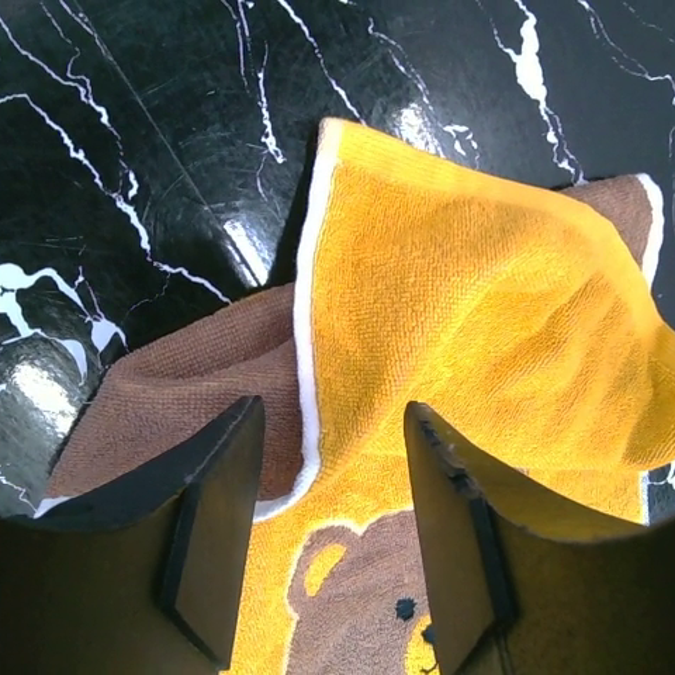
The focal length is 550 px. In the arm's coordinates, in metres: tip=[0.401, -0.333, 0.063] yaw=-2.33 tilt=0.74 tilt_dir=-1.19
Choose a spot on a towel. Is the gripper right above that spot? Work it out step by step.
Towel: pixel (446, 281)
Going straight down, the gripper lands at: (314, 395)
Offset right in the image ≈ 0.040 m
Offset up in the image ≈ 0.034 m
Image right, in the arm's axes = (cos(yaw), sin(yaw)) = (cos(-2.33), sin(-2.33)) = (-0.688, -0.725)
Image up, in the arm's axes = (-sin(yaw), cos(yaw)) = (0.725, -0.688)
Move = offset right × image right + offset up × image up = 0.040 × (-0.688, -0.725) + 0.034 × (0.725, -0.688) = (-0.003, -0.052) m
Goal = tip + move = (0.401, -0.333) + (-0.003, -0.052) = (0.398, -0.385) m
Length of the move = √((-0.003)² + (-0.052)²) = 0.052 m
Lined up (within 0.02 m)? 0.052 ≥ 0.02, so no
